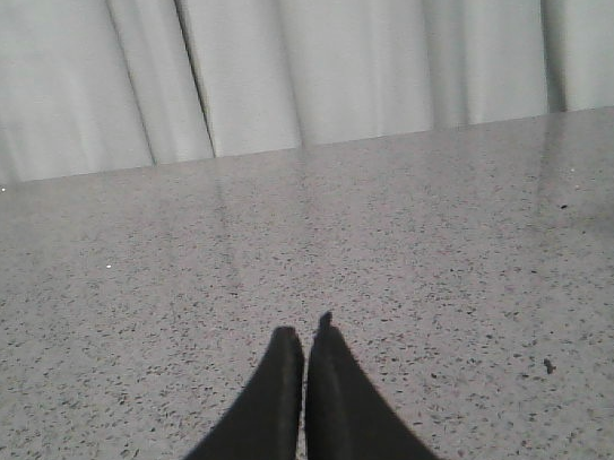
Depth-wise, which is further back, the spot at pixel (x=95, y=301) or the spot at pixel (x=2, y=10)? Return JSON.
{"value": "spot at pixel (x=2, y=10)"}
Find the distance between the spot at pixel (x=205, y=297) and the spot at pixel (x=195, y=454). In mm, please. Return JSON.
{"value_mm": 283}
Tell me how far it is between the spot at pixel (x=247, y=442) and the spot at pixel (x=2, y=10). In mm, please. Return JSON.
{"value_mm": 682}
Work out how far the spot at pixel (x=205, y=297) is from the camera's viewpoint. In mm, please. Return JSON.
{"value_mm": 349}
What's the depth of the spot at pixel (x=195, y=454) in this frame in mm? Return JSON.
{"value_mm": 71}
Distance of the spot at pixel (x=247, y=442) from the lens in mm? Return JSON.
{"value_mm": 74}
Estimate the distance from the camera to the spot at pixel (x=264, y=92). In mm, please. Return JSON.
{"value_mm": 632}
